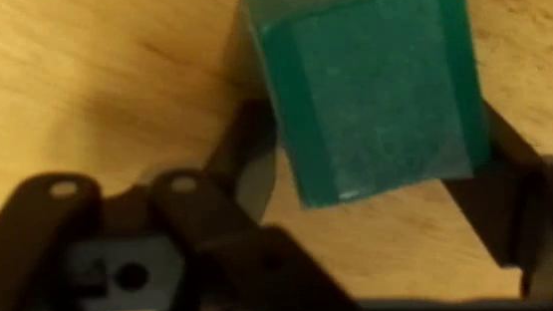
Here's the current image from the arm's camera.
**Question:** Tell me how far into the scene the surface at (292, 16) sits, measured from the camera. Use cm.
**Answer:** 13.1

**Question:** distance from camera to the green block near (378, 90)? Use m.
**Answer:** 0.137

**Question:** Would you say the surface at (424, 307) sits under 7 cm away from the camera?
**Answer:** no

